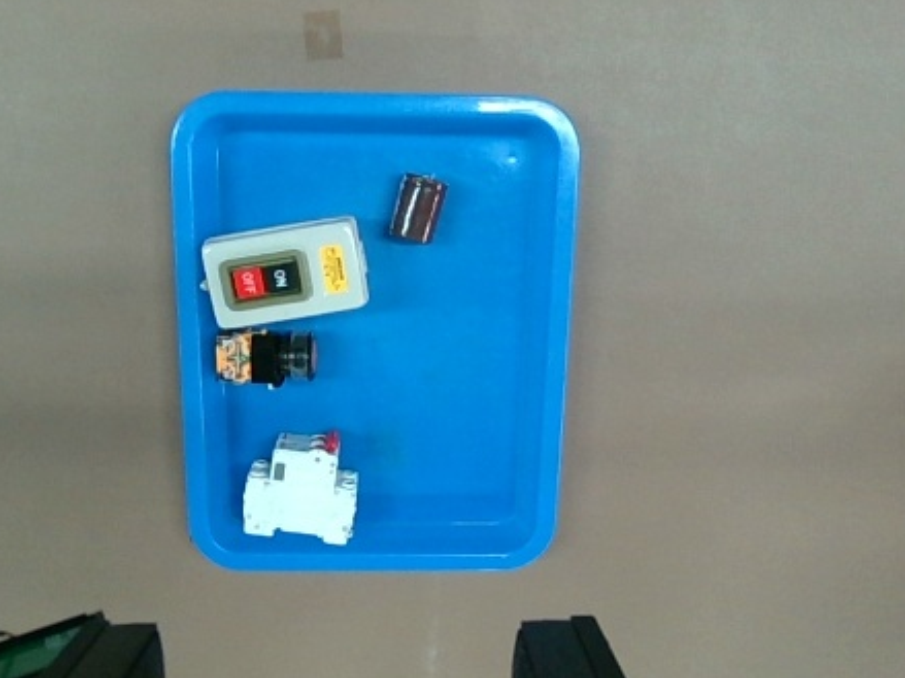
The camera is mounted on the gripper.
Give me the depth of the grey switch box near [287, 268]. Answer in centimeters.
49.9 centimeters

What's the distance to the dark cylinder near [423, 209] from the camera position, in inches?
20.6 inches

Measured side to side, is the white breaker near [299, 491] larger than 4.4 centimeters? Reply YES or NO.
YES

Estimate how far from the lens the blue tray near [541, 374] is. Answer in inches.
22.2 inches

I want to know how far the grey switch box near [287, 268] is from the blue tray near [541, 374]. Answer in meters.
0.194 meters

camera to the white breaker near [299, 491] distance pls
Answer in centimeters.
55.6 centimeters

